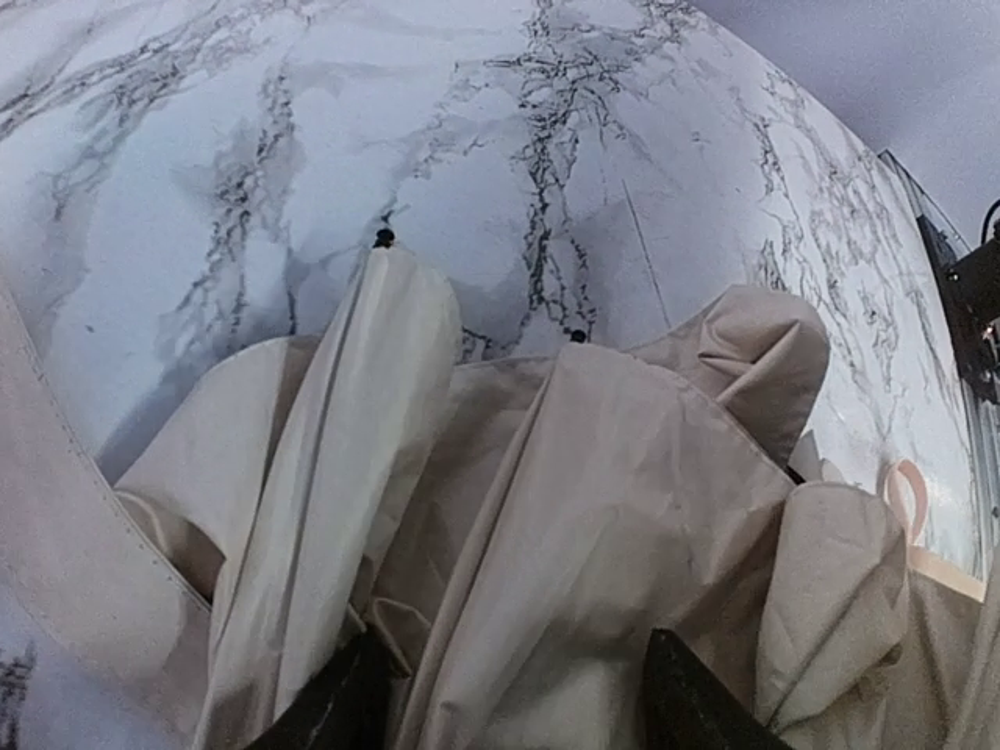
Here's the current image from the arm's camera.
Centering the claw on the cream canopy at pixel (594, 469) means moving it 1.5 cm to the right and 3.1 cm up.
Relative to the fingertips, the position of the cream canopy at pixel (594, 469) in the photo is higher.
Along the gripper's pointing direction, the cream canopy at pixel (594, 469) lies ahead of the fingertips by 2.1 cm.
